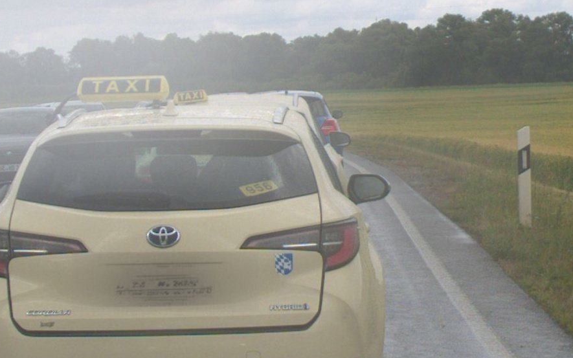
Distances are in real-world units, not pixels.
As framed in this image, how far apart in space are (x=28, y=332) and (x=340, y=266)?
1.21 meters

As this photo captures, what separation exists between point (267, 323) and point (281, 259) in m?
0.24

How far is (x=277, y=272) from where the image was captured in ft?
27.6

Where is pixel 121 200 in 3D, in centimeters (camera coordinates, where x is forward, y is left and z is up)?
(922, 69, -9)

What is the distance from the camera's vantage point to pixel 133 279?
840 centimetres

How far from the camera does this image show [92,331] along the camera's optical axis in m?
8.42

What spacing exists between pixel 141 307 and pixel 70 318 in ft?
0.98

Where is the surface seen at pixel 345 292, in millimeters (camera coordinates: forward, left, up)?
(8452, -224, -427)

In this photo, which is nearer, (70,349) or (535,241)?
(70,349)

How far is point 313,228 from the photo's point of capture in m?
8.54

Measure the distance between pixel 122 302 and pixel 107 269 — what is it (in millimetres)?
141

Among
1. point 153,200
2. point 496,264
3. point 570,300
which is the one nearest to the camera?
point 153,200

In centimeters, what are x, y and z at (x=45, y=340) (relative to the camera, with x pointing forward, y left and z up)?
(843, 91, -61)

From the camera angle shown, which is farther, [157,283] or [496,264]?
[496,264]

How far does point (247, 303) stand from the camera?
8476mm

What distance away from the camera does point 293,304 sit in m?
8.41

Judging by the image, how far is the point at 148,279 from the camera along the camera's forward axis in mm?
8397

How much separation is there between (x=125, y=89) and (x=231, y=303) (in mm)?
1594

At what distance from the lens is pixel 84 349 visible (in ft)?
27.3

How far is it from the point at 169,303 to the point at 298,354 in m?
0.53

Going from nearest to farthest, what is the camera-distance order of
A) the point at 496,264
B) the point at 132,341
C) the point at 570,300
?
1. the point at 132,341
2. the point at 570,300
3. the point at 496,264

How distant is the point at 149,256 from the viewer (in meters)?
8.38
